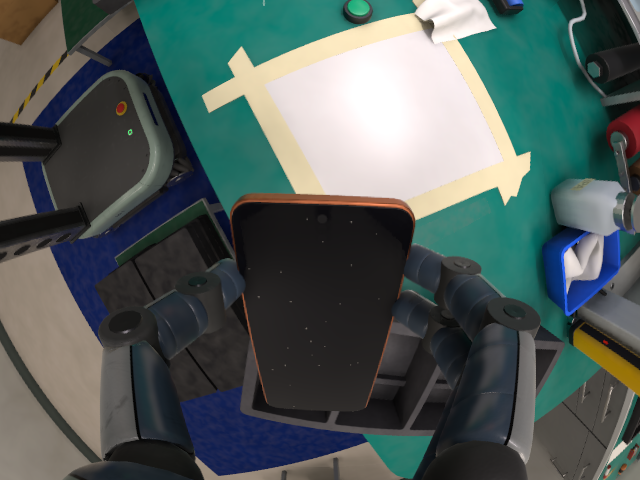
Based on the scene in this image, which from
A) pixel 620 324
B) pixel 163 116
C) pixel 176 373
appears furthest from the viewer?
pixel 163 116

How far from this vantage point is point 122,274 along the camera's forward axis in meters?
0.658

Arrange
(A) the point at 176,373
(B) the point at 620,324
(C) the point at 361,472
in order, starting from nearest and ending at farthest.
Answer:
1. (B) the point at 620,324
2. (A) the point at 176,373
3. (C) the point at 361,472

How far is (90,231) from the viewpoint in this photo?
2.625 ft

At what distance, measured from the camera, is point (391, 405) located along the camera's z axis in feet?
0.974

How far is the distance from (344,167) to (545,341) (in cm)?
29.3

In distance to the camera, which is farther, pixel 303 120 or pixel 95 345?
pixel 95 345

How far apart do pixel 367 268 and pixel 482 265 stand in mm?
232

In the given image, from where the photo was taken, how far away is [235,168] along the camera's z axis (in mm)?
263

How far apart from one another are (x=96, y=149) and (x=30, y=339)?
1670mm

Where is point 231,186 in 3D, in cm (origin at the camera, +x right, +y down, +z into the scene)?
(-8.5, -5.2, 26.6)

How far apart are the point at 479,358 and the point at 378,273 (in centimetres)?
6.5

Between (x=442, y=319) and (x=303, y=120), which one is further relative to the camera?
(x=303, y=120)

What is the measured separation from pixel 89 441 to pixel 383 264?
2.775m

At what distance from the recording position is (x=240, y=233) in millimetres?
110

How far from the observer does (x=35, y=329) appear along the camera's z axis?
46.34 inches

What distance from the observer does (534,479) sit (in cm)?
88.4

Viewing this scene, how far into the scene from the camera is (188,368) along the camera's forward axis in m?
0.713

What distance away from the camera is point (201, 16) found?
229 millimetres

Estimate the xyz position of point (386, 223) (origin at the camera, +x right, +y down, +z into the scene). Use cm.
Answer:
(2.5, -0.6, 10.5)

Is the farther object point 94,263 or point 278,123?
point 94,263

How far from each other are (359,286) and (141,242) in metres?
0.876

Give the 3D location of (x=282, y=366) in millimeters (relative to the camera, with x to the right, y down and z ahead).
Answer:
(-22, 73, 154)
